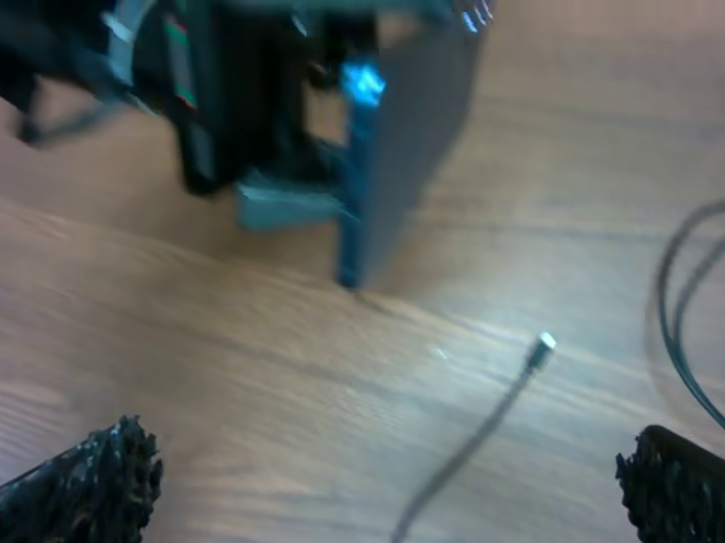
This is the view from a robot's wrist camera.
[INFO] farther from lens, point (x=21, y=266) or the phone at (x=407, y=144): point (x=21, y=266)
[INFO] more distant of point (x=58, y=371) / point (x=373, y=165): point (x=58, y=371)
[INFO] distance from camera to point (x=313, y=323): 431 mm
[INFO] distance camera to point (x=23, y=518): 65 mm
